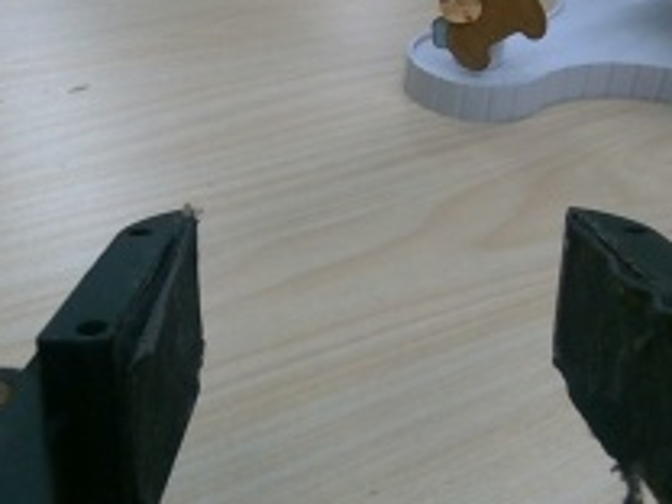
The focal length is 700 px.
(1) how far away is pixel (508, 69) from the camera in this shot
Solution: 10.9 in
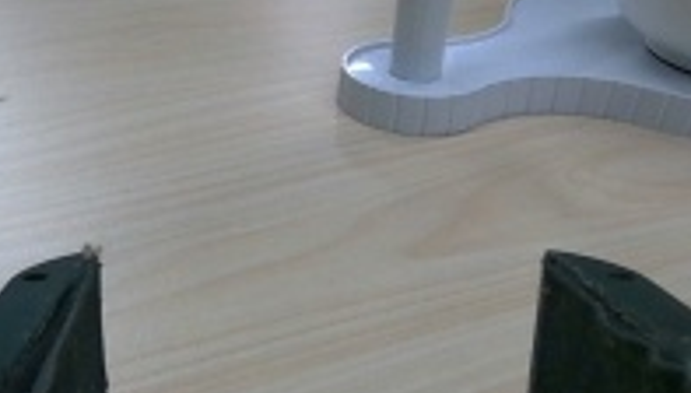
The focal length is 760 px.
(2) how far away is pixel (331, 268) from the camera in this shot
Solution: 8.4 in
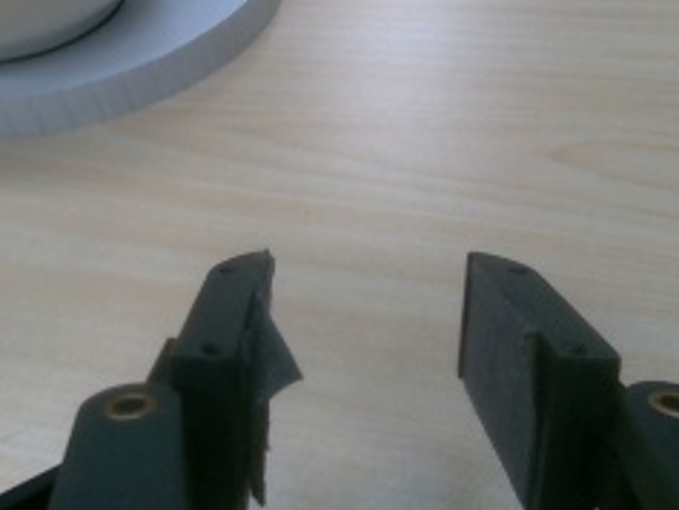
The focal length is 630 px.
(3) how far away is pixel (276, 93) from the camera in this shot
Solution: 8.5 in
